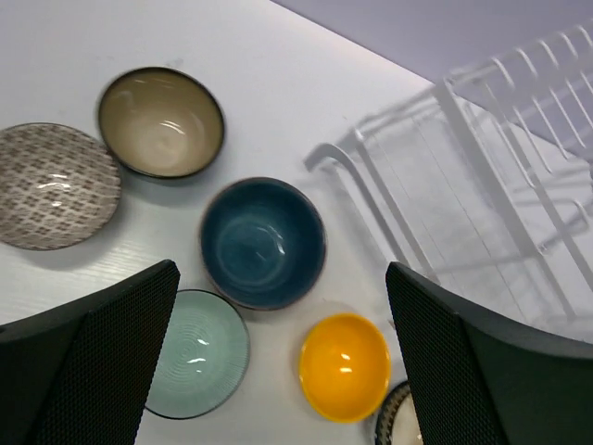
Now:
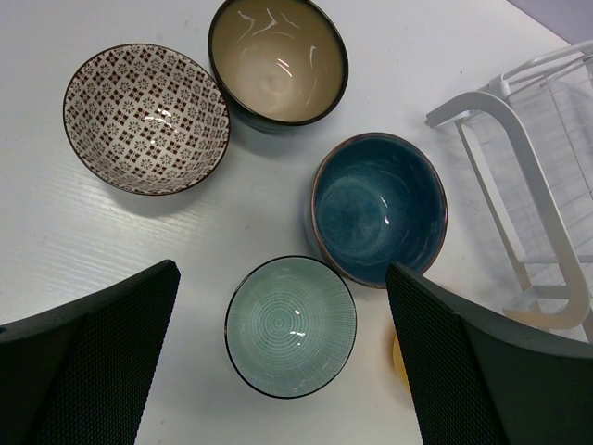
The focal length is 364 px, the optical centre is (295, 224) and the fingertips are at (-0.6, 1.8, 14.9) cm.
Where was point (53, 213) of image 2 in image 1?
out of view
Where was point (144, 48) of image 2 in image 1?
[38, 126]
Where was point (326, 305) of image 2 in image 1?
[225, 332]
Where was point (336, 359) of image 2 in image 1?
[234, 378]
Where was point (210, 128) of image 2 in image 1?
[107, 187]
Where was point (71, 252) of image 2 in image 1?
out of view
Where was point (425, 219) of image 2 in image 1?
[313, 247]
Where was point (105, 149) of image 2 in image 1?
[7, 214]
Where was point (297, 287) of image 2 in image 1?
[199, 318]
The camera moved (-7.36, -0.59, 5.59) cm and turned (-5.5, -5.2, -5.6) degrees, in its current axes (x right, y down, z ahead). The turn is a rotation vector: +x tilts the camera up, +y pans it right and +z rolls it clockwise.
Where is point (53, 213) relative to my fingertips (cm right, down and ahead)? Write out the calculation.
In image 1: out of view, so can't triangulate
Estimated depth: about 29.2 cm
Right of the camera: about -19.7 cm
Down from the camera: about -0.9 cm
Offset = (right, down, depth) - fingertips = (-19.7, -0.9, 29.2) - (-0.6, 1.8, 14.9) = (-19.1, -2.7, 14.3) cm
Between the fingers? no
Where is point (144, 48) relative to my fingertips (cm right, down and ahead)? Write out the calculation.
In image 1: (38, 126)
Lens distortion: small
With the camera's turn undone = (38, 126) rotated by (5.5, 5.2, 5.6) degrees = (89, 71)
Shift in x = 89 - 144 = -55 px
Pixels from centre = 89 - 295 = -206 px
Depth = (focal length * move right - pixels from centre * move ahead) / shift = (364 * (-7.36) - (-206) * 5.59) / (-55) = (-2679.04 - (-1151.54)) / (-55) = -1527.5 / (-55) = 27.8 cm
Right of the camera: about -11.7 cm
Down from the camera: about -13.6 cm
Offset = (right, down, depth) - fingertips = (-11.7, -13.6, 27.8) - (-0.6, 1.8, 14.9) = (-11.1, -15.4, 12.9) cm
Between the fingers? no
